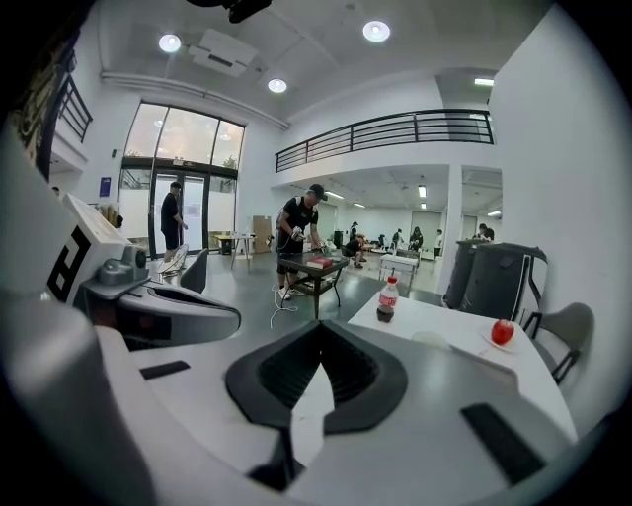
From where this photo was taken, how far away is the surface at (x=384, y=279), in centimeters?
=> 316.5
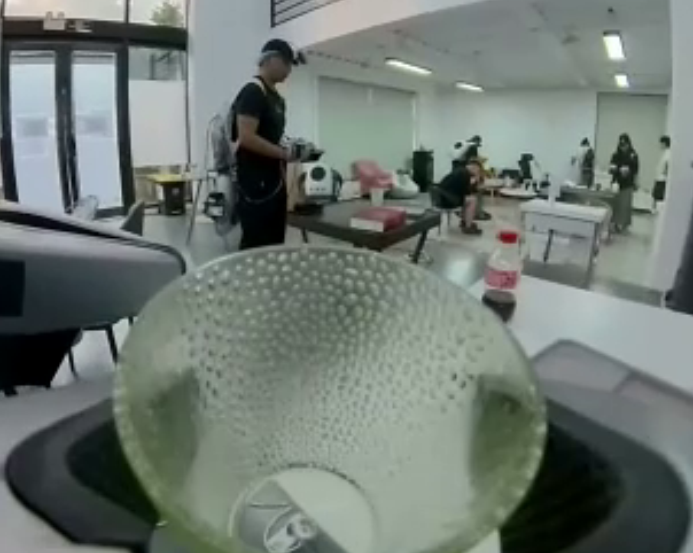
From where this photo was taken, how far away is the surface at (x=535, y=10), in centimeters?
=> 266.7
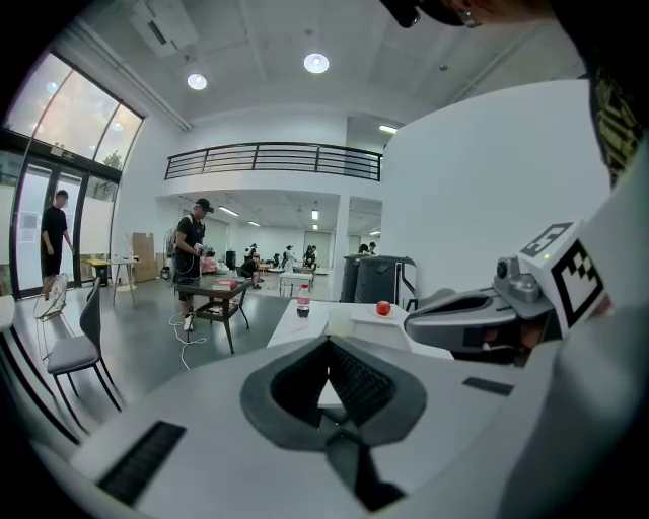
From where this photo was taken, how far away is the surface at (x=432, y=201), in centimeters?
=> 161.4
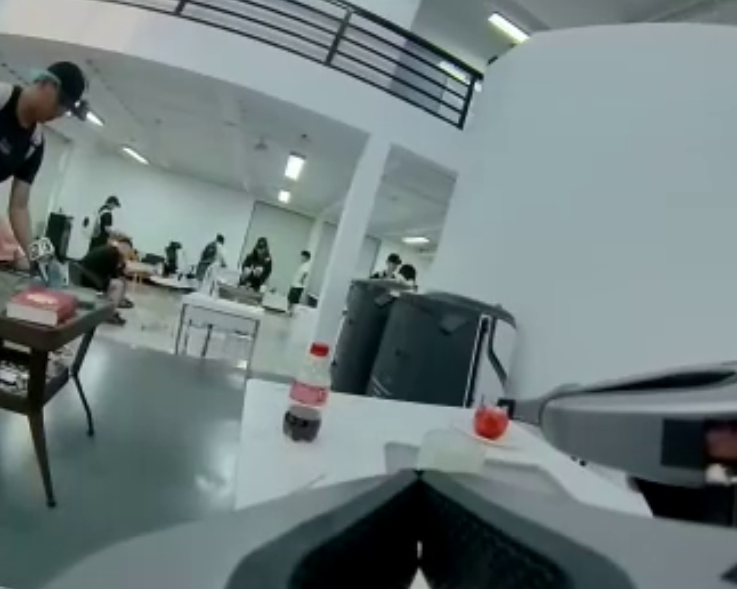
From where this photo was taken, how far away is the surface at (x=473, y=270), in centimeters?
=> 261.4
